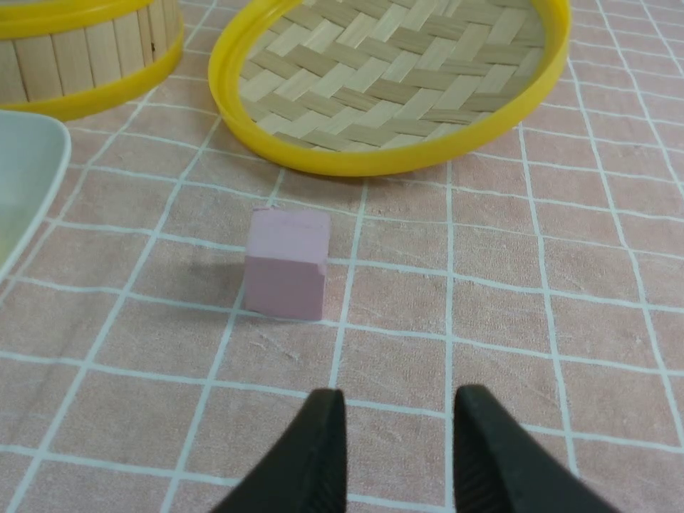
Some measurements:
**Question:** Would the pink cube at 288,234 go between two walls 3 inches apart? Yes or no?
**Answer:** Yes.

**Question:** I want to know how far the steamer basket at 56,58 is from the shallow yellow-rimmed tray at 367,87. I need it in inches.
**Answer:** 7.1

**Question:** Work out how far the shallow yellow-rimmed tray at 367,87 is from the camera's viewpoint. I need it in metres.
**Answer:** 0.420

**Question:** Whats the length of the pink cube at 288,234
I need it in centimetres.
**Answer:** 4.7

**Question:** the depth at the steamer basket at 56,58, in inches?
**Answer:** 14.1

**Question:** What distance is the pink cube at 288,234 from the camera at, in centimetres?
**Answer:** 27.6

